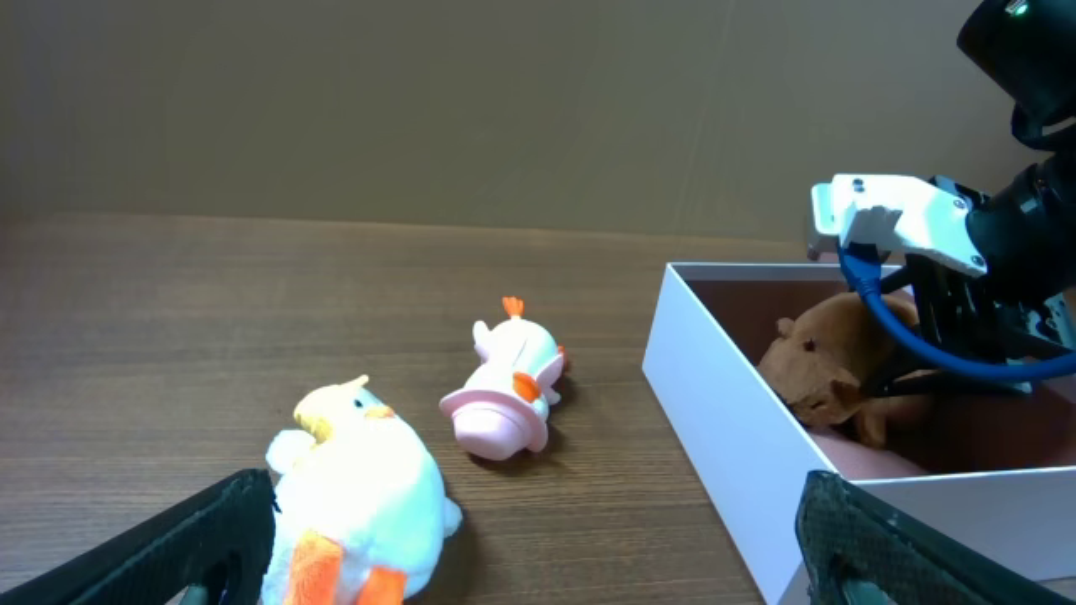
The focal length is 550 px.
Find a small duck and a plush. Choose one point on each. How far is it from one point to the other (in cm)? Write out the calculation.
Small duck: at (498, 409), depth: about 30.1 cm
Plush: at (831, 347), depth: about 34.2 cm
Offset across the image: about 20.9 cm
Depth offset = 34.2 - 30.1 = 4.1 cm
Total distance = sqrt(offset across the image^2 + depth offset^2) = sqrt(20.9^2 + 4.1^2) = 21.3 cm
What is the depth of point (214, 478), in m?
0.295
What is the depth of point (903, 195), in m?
0.276
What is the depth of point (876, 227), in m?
0.271
